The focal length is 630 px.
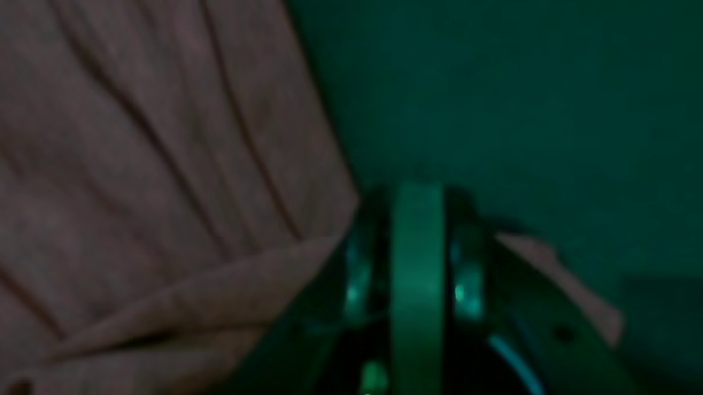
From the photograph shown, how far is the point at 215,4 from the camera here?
153mm

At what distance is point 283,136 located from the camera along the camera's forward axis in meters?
0.147

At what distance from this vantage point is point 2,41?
0.164 meters

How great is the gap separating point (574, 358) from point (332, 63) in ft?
0.310

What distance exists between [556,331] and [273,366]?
3.5 centimetres

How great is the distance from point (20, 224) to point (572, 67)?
13.1 centimetres

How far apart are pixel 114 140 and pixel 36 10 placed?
0.117 ft

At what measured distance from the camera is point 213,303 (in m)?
0.140

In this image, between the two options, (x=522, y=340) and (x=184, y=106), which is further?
(x=184, y=106)

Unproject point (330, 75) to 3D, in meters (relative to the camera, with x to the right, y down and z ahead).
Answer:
(-0.004, -0.026, 0.146)

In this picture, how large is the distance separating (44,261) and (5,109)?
0.037 m

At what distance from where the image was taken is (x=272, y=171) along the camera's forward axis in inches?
5.76

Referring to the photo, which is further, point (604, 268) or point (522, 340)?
point (604, 268)

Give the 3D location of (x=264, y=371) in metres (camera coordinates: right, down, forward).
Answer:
(-0.010, 0.021, 0.075)

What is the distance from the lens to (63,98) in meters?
0.159

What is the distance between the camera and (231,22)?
0.498ft

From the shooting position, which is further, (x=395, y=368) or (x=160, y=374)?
(x=160, y=374)

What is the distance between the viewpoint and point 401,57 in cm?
14.2

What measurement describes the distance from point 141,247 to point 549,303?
10.2 centimetres

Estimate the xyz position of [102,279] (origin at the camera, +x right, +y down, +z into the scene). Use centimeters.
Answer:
(-5.7, 2.0, 15.3)

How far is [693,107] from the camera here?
0.127 metres
